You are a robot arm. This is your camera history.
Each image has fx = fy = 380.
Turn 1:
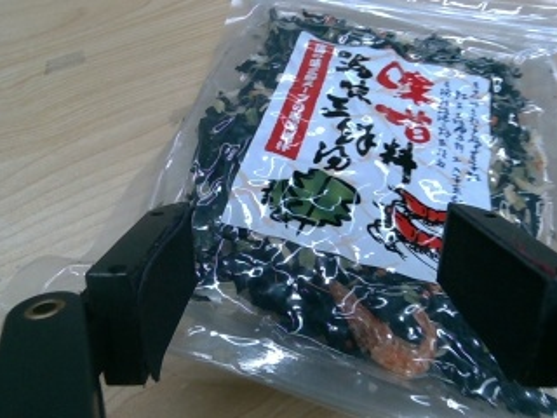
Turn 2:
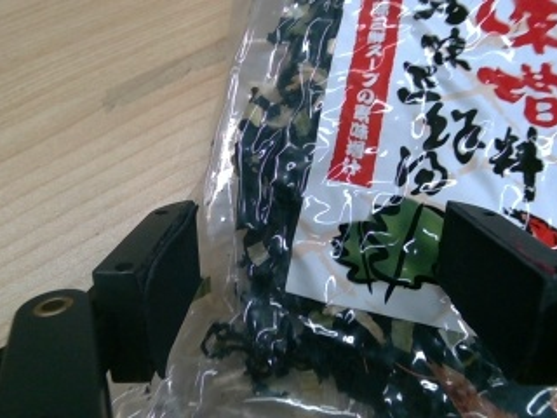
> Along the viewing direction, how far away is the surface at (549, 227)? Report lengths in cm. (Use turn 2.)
11
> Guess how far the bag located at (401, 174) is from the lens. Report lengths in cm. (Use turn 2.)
11
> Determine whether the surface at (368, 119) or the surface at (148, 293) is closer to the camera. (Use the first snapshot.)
surface at (148, 293)
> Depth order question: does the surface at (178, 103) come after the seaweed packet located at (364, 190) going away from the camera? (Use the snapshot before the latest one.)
yes
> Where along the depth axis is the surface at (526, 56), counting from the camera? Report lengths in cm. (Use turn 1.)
22
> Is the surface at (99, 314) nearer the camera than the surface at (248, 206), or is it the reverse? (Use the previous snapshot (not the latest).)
surface at (99, 314)
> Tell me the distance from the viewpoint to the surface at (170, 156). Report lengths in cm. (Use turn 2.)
13
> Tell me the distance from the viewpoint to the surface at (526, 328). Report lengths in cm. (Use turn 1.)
7
